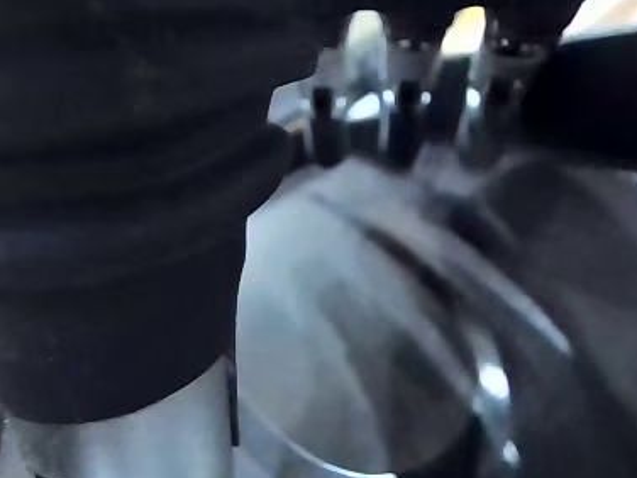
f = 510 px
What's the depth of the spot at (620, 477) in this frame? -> 10.6 cm
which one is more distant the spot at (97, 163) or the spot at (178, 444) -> the spot at (178, 444)
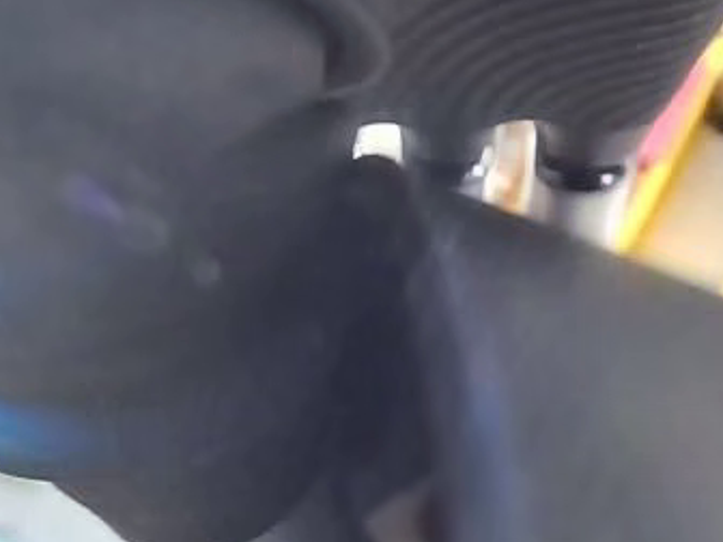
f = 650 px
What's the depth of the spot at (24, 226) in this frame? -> 4.8 cm
